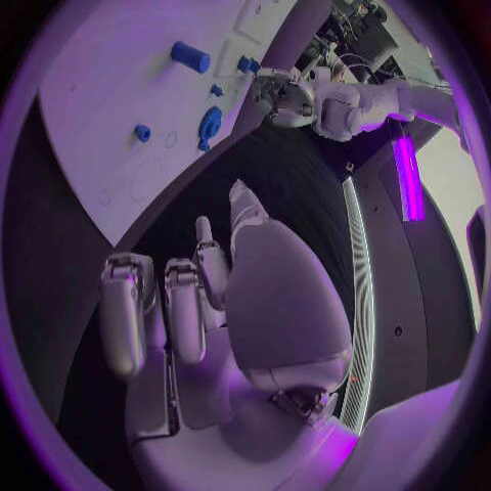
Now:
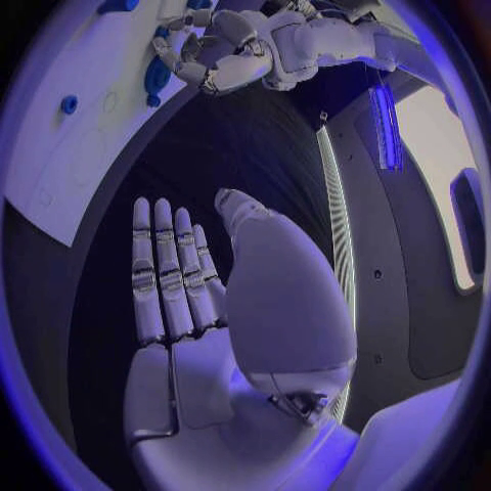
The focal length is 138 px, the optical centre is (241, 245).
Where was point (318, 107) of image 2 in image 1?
[344, 159]
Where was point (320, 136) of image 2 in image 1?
[346, 187]
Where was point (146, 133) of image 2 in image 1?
[193, 171]
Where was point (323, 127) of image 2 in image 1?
[349, 178]
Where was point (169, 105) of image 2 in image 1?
[214, 151]
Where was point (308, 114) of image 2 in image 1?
[334, 165]
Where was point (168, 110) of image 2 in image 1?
[212, 155]
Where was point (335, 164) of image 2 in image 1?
[359, 215]
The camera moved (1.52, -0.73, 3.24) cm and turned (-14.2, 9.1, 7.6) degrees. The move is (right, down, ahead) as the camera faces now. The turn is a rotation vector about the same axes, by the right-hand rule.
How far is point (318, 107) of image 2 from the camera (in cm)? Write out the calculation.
Match in image 1: (344, 159)
Lens distortion: too large to triangulate
Estimated depth ≈ 209.0 cm
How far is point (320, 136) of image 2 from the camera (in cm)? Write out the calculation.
Match in image 1: (346, 187)
Lens distortion: too large to triangulate
Estimated depth ≈ 225.6 cm
